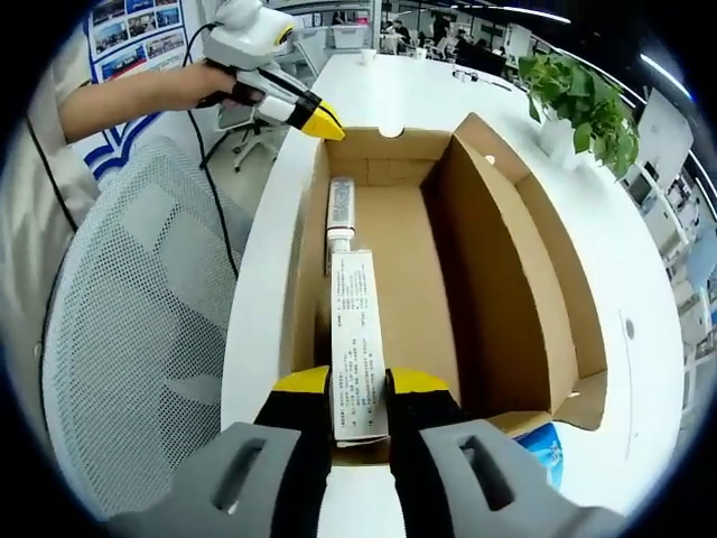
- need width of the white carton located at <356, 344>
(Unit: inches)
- approximately 1.0 in
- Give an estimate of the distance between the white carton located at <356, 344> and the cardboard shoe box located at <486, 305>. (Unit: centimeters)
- approximately 12.6 cm
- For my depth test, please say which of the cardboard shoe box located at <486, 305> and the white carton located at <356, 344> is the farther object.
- the cardboard shoe box
